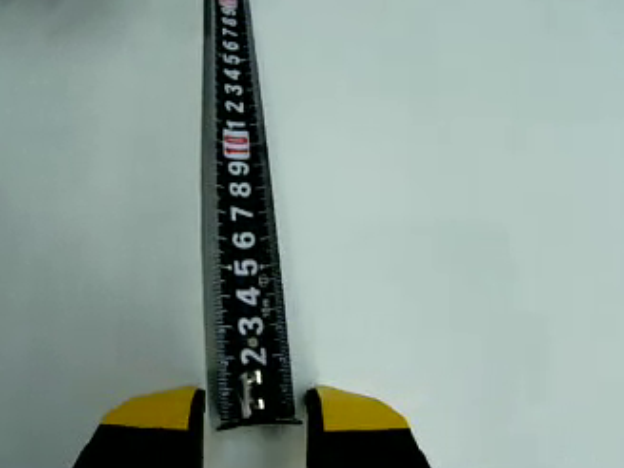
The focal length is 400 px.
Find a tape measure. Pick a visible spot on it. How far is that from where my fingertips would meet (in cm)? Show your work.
Where the fingertips would meet: at (268, 372), depth ≈ 12.5 cm
Tape measure: at (244, 295), depth ≈ 12.9 cm
Ahead = object depth - fingertip depth = 12.9 - 12.5 = 0.4 cm
Right of the fingertips ≈ -0.8 cm
Down from the fingertips ≈ -2.6 cm
Distance = sqrt(ahead^2 + right^2 + down^2) = sqrt(0.4^2 + (-0.8)^2 + (-2.6)^2) = 2.7 cm
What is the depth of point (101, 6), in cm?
21.8
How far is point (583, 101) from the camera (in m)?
0.187
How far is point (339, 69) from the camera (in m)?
0.191
